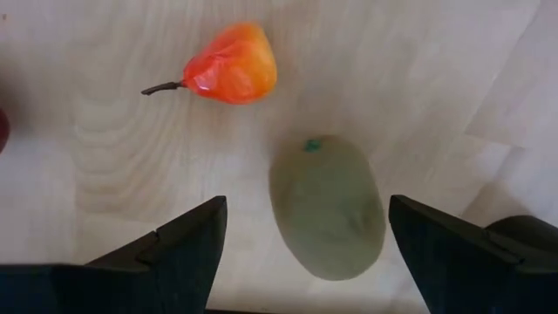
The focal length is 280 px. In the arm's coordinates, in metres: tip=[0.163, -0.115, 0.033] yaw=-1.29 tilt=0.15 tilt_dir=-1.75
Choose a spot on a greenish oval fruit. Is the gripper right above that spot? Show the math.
Greenish oval fruit: pixel (328, 212)
Going straight down, the gripper lands at: (300, 188)
Offset right in the image ≈ 0.010 m
Offset up in the image ≈ -0.006 m
Image right, in the arm's axes = (cos(yaw), sin(yaw)) = (cos(-1.29), sin(-1.29)) = (0.277, -0.961)
Image up, in the arm's axes = (-sin(yaw), cos(yaw)) = (0.961, 0.277)
Move = offset right × image right + offset up × image up = 0.010 × (0.277, -0.961) + (-0.006) × (0.961, 0.277) = (-0.003, -0.011) m
Target = tip + move = (0.163, -0.115) + (-0.003, -0.011) = (0.160, -0.126) m
Distance to move = √((-0.003)² + (-0.011)²) = 0.011 m
Lined up (within 0.02 m)? 0.011 < 0.02, so yes
